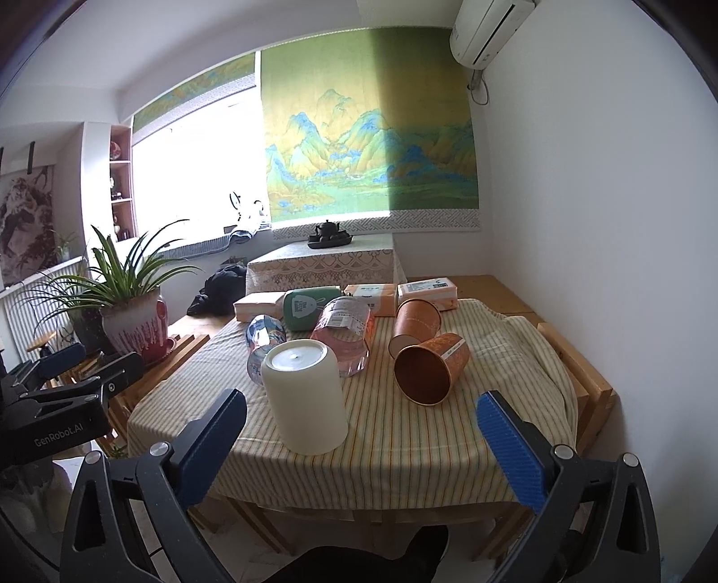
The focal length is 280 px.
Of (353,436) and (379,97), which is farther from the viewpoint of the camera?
(379,97)

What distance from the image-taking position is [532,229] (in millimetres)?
1148

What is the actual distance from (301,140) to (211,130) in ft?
4.576

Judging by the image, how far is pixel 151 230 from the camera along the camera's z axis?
2113 mm

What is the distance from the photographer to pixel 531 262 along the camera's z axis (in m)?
1.209

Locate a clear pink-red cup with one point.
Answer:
(345, 336)

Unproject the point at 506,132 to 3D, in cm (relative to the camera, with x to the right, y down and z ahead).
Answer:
(82.4, -101.4, 117.3)

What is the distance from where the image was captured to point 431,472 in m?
0.221

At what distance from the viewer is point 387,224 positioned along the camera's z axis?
178.8 centimetres

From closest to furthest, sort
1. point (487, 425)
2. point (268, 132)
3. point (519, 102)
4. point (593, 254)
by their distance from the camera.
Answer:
point (487, 425) → point (593, 254) → point (519, 102) → point (268, 132)

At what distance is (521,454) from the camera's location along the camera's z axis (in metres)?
0.069

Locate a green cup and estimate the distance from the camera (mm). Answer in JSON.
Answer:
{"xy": [309, 306], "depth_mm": 474}

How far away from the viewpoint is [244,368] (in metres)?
0.398

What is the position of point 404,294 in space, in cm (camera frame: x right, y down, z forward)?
(8.2, -3.1, 52.5)

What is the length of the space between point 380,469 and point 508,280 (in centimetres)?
162.2

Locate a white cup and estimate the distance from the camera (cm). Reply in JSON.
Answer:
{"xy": [305, 395], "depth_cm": 21.9}

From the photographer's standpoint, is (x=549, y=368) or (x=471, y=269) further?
(x=471, y=269)

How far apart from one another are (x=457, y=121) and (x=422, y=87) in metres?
0.338

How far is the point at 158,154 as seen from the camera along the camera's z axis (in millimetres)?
2025

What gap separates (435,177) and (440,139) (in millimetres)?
276
